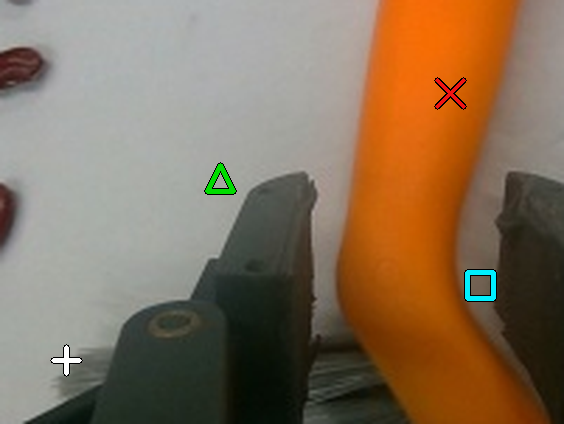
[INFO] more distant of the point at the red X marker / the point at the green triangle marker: the point at the green triangle marker
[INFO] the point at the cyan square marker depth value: 11 cm
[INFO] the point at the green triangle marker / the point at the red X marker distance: 5 cm
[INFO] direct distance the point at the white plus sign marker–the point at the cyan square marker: 9 cm
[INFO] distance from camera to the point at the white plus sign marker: 13 cm
